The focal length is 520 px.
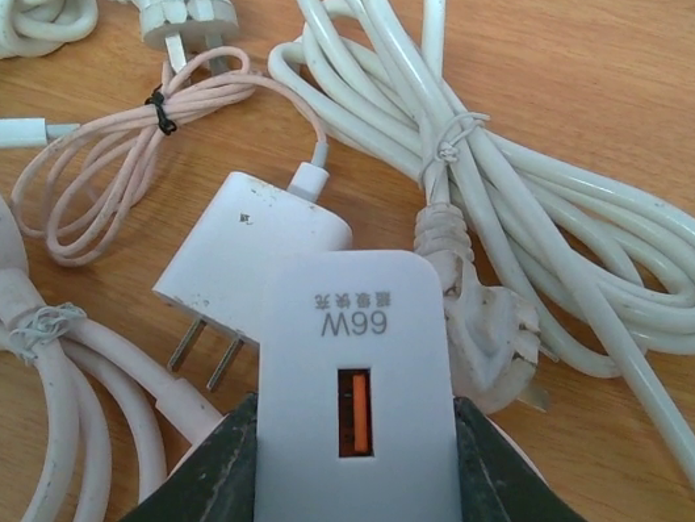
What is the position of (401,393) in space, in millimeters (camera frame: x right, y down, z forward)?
(8, 19, 74)

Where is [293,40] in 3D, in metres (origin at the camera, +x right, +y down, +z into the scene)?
(-0.021, -0.086, 0.199)

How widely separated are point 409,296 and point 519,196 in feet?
0.261

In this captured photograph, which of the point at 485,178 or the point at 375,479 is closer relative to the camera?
the point at 375,479

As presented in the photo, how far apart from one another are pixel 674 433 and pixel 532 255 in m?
0.056

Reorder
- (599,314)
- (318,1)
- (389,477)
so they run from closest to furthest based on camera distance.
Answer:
(389,477), (599,314), (318,1)

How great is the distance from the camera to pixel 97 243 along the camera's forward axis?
0.554 ft

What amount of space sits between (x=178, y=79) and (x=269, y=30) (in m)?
0.053

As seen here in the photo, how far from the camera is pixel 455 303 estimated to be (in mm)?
129

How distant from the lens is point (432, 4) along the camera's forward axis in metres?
0.152

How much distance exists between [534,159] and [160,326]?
0.124 meters

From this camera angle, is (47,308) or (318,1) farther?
(318,1)

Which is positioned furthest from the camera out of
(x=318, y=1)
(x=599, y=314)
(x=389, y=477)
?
(x=318, y=1)

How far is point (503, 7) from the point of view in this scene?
0.206 m

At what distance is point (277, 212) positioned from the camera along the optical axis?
14.3cm

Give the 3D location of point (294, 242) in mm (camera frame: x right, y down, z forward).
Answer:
(-14, -5, 140)

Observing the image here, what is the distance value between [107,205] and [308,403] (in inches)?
4.63

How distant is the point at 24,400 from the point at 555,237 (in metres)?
0.158

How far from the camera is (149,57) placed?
0.200 m

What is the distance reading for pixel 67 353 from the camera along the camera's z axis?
0.143 m

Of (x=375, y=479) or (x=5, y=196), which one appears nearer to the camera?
(x=375, y=479)

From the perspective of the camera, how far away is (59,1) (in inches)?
7.04

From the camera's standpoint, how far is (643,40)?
0.647ft
